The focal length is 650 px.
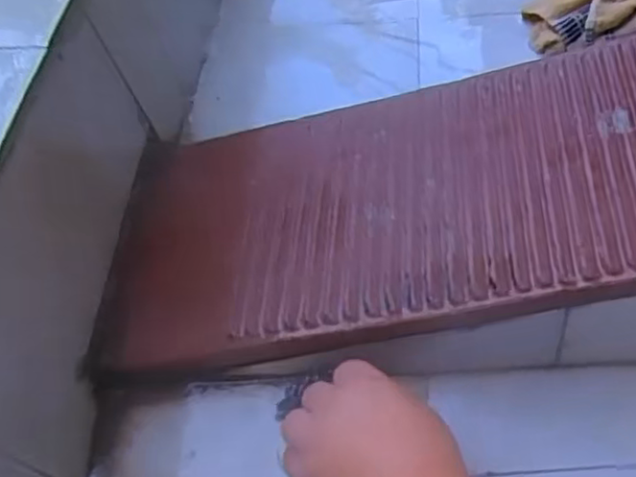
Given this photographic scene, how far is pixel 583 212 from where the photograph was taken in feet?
1.210

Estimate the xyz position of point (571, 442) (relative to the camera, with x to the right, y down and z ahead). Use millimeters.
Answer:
(171, 139, 421)

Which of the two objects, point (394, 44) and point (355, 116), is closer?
point (355, 116)

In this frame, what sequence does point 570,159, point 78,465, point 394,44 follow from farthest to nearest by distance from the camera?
point 394,44 → point 78,465 → point 570,159

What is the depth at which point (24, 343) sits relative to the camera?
40.4 centimetres

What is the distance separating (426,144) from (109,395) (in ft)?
0.907

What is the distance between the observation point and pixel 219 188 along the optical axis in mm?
535

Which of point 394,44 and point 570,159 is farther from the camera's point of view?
point 394,44

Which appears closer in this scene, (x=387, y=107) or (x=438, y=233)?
(x=438, y=233)

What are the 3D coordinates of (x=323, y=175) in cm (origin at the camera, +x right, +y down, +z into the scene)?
(0.7, -4.7, 48.5)

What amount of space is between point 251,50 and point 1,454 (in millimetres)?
439

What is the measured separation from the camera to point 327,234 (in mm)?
455

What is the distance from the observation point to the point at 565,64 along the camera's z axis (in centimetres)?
43.4

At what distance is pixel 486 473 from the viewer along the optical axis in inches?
16.74

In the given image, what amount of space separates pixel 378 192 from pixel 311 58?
309 millimetres

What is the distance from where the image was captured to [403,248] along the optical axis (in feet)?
1.380

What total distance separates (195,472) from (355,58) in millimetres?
440

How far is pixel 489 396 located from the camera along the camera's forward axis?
44.7 centimetres

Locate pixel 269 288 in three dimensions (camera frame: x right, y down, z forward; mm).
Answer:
(-28, 32, 454)

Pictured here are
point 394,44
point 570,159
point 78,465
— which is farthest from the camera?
point 394,44

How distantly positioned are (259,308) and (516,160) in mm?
194

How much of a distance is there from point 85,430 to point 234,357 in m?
0.104

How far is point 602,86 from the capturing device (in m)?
0.409
